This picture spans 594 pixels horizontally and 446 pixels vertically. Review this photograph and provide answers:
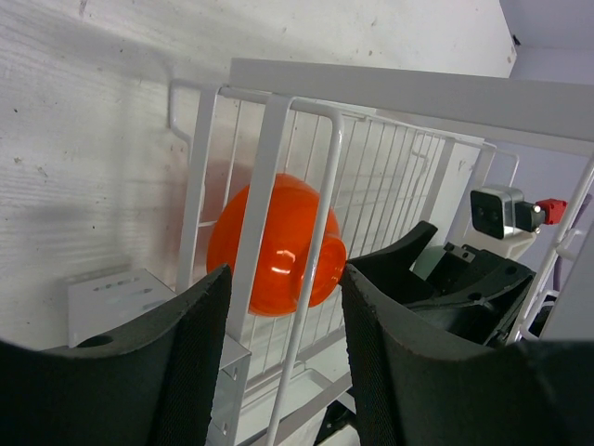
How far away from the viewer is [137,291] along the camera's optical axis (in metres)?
0.221

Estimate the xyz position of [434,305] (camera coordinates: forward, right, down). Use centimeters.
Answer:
(25.4, 9.3, 5.6)

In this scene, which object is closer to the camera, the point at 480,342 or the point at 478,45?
the point at 480,342

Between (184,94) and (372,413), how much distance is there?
0.717ft

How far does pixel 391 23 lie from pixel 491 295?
295 mm

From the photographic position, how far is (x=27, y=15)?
0.543ft

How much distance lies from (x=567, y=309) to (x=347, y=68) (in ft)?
0.369

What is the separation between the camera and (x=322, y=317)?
0.493 meters

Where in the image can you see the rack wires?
[270, 158]

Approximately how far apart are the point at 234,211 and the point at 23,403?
191mm

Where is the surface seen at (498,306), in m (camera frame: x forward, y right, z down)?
(0.258, 0.141, 0.058)

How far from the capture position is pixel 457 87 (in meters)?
0.112

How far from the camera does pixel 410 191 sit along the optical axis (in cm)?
57.6

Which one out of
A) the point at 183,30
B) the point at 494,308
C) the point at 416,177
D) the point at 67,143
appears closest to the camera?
the point at 67,143

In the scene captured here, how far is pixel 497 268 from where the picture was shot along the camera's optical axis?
0.877 feet

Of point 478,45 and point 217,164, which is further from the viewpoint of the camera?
point 478,45

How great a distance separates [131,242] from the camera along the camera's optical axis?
244mm

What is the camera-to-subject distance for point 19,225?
192 mm
